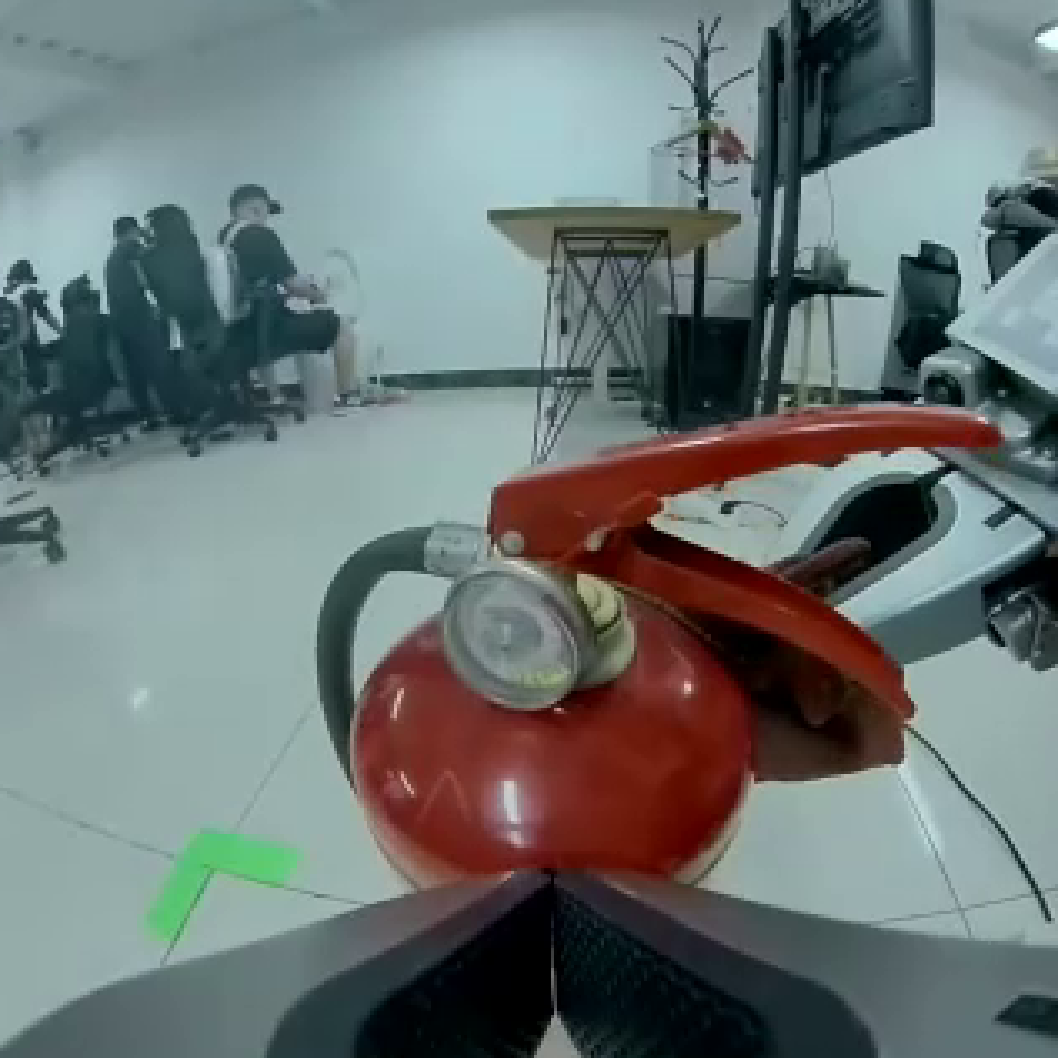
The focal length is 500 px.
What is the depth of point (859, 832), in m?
0.495
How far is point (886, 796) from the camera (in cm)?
53.4
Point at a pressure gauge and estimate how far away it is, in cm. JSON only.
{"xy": [515, 619], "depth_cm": 10.9}
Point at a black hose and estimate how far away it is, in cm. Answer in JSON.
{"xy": [398, 552], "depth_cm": 14.4}
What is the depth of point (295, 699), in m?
0.708
